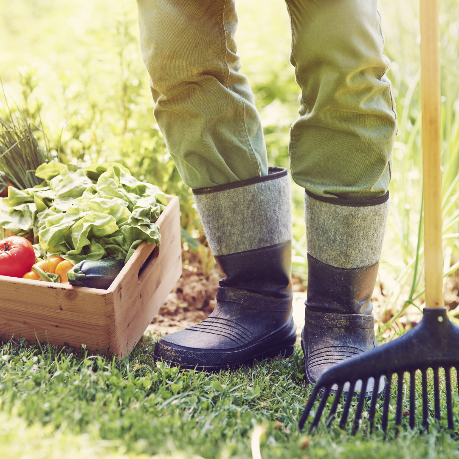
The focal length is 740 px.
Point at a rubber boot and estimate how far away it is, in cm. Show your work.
Location: (246, 279)
Endpoints: (224, 368), (271, 167)
Size in the image = √((271 − 224)² + (368 − 167)²) = 206 px
Physical size ≈ 35.7 cm
Distance from the camera = focal length × physical size ÷ size in the image = 740 × 35.7 ÷ 206 = 128.2 cm
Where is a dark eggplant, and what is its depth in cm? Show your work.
Location: (95, 273)
Endpoints: (67, 278), (122, 267)
Size in the image = √((122 − 67)² + (278 − 267)²) = 56 px
Physical size ≈ 9.3 cm
Distance from the camera = focal length × physical size ÷ size in the image = 740 × 9.3 ÷ 56 = 122.9 cm
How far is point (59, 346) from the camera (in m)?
1.24
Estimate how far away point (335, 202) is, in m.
1.18
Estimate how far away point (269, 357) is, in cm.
130.5
